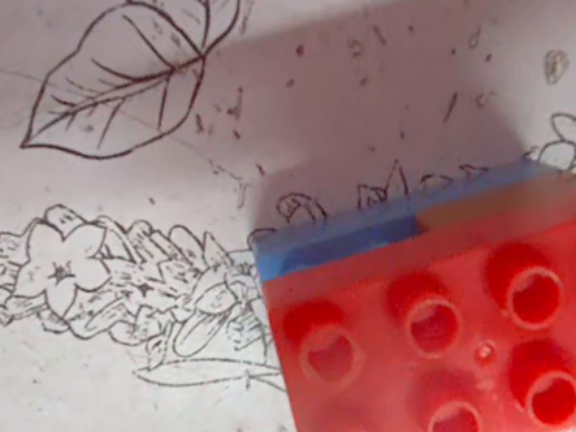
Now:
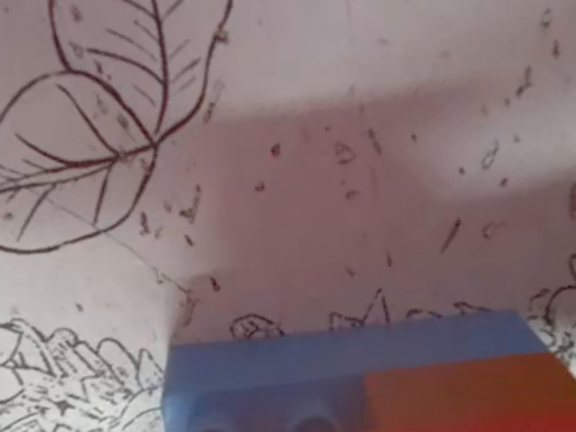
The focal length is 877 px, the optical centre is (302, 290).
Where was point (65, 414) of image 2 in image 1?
[146, 295]
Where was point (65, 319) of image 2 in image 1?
[141, 212]
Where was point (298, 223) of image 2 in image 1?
[323, 110]
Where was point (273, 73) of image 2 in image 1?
out of view
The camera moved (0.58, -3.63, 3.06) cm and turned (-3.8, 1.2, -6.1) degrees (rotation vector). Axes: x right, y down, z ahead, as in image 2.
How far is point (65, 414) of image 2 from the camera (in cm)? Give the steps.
In image 1: (146, 295)
Lens distortion: small, but non-square pixels can throw off triangulation
Depth by eye ≈ 15.9 cm
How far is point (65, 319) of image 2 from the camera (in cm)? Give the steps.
In image 1: (141, 212)
Lens distortion: small
With the camera's turn undone = (141, 212) rotated by (3.8, -1.2, 6.1) degrees = (133, 135)
Disparity in y = 135 - 319 = -184 px
Pixels from centre = 135 - 290 = -155 px
Depth = (focal length · move down - pixels from centre · move ahead) / disparity = (877 · (-3.63) - (-155) · 3.06) / (-184) = (-3183.51 - (-474.3)) / (-184) = -2709.21 / (-184) = 14.7 cm
